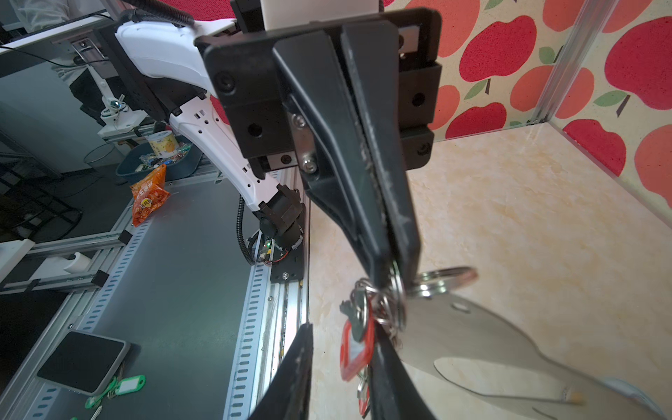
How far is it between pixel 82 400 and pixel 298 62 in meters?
0.67

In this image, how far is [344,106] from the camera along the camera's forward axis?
69 millimetres

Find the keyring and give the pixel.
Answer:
(399, 302)

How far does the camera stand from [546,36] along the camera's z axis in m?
0.59

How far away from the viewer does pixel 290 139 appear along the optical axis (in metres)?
0.12

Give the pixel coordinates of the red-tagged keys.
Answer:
[354, 349]

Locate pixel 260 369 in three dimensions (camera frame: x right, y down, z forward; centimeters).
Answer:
(-13.5, 27.3, 40.4)

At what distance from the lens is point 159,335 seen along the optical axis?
0.47m

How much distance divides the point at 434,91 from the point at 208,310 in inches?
21.79

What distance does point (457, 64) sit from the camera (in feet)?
2.03

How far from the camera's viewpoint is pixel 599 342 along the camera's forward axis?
35.7 centimetres

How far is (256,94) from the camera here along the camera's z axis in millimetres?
97

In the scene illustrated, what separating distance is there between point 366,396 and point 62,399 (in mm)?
547

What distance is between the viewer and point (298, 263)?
0.51 metres

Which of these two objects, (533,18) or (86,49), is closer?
(533,18)

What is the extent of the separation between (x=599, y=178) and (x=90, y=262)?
4.149 feet

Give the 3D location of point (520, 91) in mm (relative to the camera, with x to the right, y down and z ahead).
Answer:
(527, -293, 682)

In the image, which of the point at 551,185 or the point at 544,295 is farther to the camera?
the point at 551,185

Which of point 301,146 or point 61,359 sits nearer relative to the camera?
point 301,146
